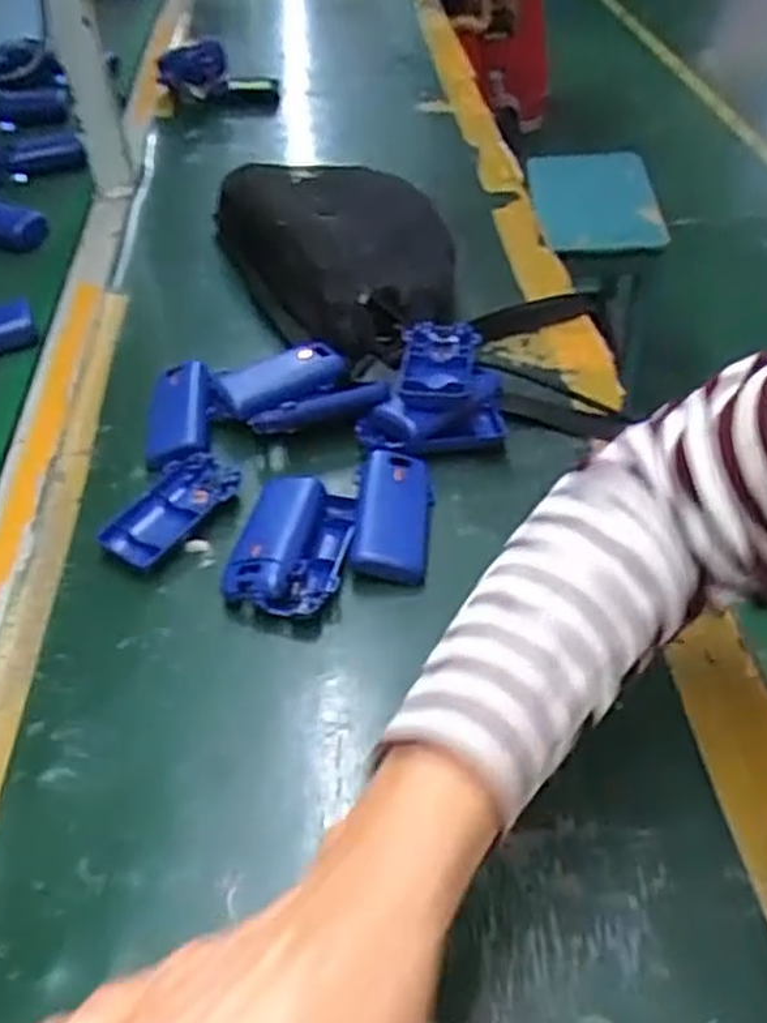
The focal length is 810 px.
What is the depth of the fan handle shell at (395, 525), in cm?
48.4
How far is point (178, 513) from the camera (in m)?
0.502
